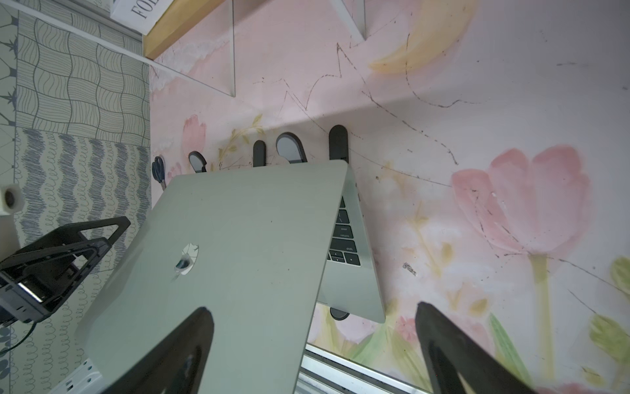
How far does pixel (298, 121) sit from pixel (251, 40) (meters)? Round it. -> About 0.21m.
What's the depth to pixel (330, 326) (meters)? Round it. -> About 0.34m.
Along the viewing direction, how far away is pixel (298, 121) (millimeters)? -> About 375mm.
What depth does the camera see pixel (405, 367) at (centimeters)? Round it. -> About 28cm.
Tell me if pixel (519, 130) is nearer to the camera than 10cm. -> No.
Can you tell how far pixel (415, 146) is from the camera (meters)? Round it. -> About 0.27m.
